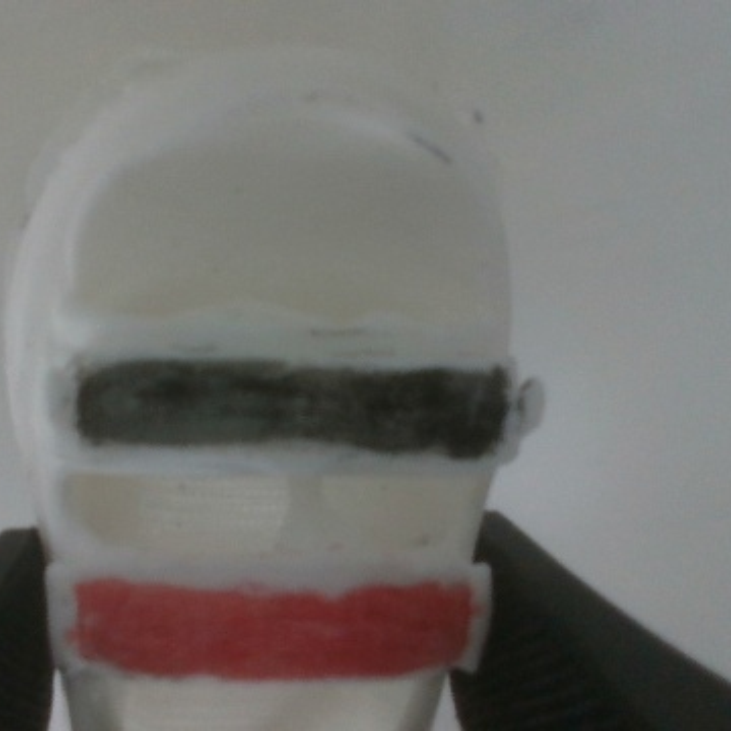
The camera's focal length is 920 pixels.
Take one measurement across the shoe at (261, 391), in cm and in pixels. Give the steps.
Actual span ≈ 9.8 cm
Edge pixels: (9, 391), (543, 391)
Span in the image = 543 - 9 = 534 px
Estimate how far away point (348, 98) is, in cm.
14.3
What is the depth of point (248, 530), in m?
0.088
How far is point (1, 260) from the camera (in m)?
0.153
